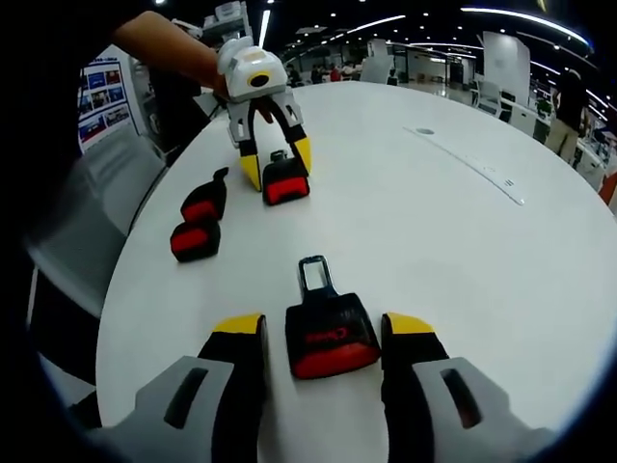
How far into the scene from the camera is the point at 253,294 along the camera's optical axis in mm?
151

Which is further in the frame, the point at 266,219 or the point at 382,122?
the point at 382,122

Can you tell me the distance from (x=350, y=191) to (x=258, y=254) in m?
0.126

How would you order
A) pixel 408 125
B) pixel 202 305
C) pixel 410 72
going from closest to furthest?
pixel 202 305, pixel 408 125, pixel 410 72

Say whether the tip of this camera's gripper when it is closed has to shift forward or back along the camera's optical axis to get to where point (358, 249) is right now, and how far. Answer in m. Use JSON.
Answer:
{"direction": "forward", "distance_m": 0.045}

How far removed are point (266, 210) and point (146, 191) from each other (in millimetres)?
391

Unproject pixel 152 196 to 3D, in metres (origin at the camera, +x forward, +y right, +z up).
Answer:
(0.343, -0.360, 0.066)

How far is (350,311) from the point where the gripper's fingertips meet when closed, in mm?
32

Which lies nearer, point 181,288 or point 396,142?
point 181,288

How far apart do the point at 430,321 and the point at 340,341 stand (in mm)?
73

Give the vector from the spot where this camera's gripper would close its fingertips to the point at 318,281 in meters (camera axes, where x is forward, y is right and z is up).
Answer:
(0.019, -0.001, 0.022)

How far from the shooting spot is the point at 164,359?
0.106m

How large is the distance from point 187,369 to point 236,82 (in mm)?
262

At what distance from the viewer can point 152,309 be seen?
14.4 cm

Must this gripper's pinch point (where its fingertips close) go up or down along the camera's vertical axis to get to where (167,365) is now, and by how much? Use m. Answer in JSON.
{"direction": "down", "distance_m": 0.052}

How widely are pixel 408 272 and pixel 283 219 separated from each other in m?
0.133

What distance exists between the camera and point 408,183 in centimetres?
23.1

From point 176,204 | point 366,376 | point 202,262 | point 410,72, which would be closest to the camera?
point 366,376

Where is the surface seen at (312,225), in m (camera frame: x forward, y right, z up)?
(0.201, -0.002, 0.001)

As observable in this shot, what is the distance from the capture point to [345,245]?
6.94 inches

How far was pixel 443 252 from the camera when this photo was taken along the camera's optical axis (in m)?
0.152

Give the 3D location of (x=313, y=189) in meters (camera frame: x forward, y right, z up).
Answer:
(0.247, -0.001, 0.045)

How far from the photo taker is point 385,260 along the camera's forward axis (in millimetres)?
158

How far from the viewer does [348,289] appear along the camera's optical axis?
0.474ft

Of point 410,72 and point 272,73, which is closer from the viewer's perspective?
point 272,73

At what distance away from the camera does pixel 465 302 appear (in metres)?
0.115

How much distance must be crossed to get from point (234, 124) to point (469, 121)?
690mm
